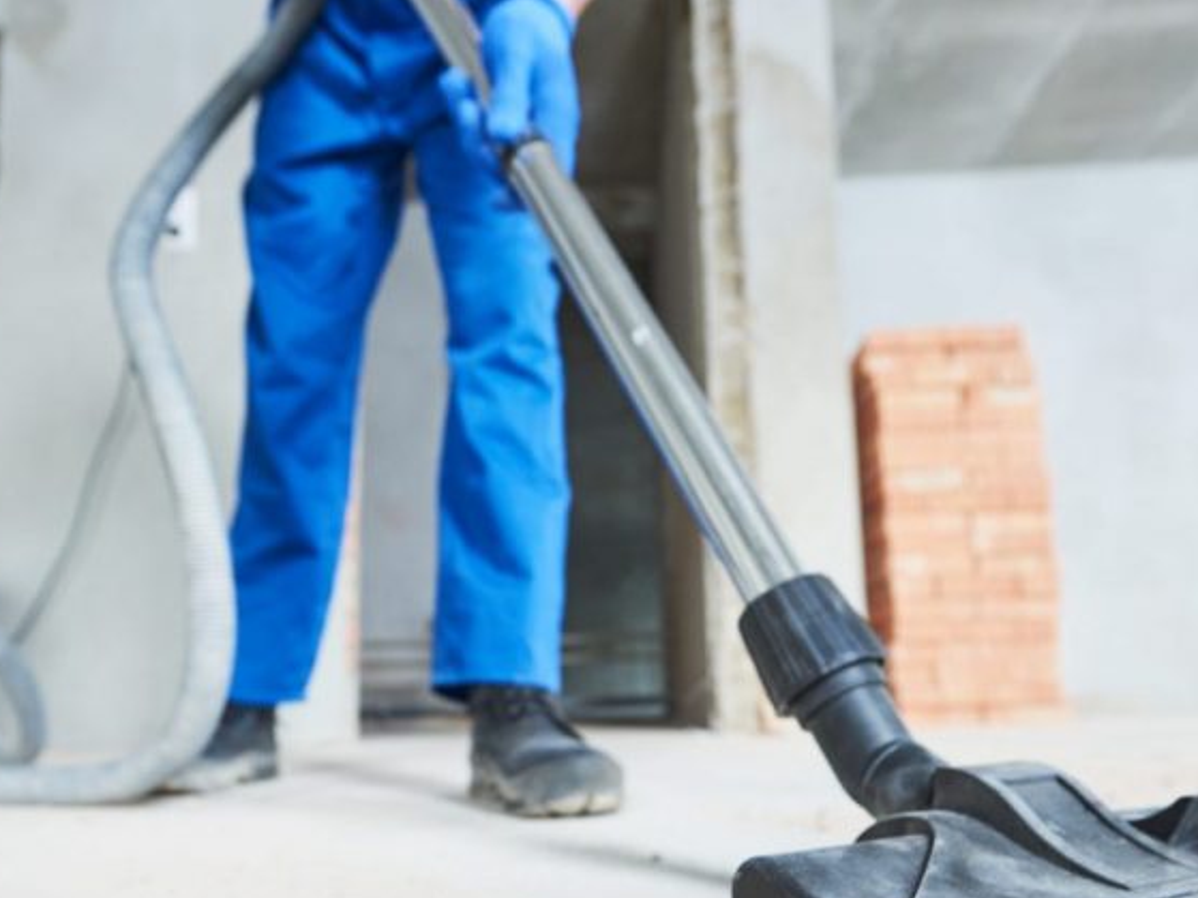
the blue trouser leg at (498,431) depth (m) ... 1.63
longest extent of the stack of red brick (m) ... 1.07
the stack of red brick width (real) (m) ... 0.51
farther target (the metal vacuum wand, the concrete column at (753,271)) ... concrete column
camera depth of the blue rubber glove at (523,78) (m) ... 1.39
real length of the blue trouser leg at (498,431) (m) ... 0.71
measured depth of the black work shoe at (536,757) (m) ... 1.46
